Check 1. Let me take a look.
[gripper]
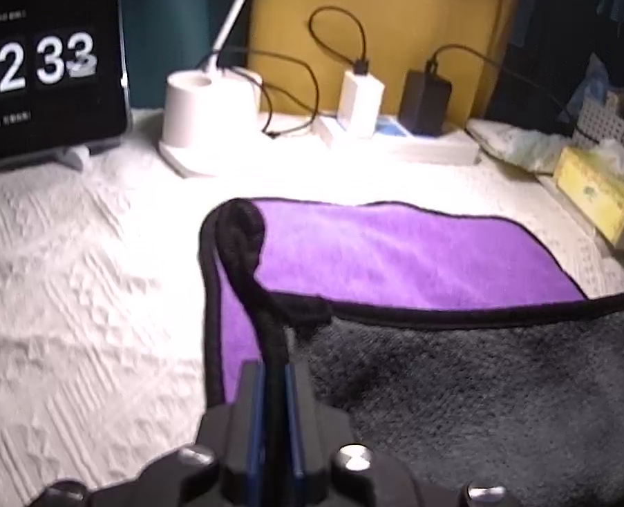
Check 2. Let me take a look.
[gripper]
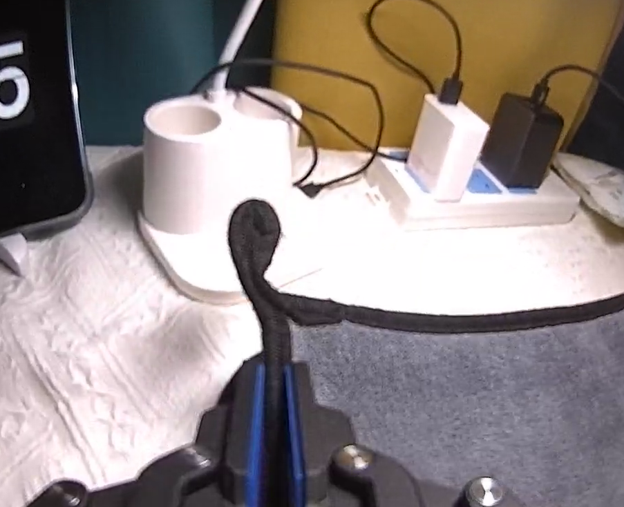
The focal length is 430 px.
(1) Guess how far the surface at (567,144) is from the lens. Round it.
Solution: around 39 centimeters
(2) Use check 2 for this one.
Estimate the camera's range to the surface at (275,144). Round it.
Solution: around 23 centimeters
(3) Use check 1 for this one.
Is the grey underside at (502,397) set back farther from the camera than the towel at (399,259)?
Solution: no
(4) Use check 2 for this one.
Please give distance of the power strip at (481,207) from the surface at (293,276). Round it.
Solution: around 16 centimeters
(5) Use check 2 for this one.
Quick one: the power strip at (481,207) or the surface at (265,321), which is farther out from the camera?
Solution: the power strip at (481,207)
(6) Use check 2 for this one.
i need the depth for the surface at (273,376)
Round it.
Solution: around 12 centimeters
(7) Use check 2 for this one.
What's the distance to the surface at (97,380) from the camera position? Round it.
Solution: around 16 centimeters
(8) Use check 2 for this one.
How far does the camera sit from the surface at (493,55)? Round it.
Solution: around 28 centimeters
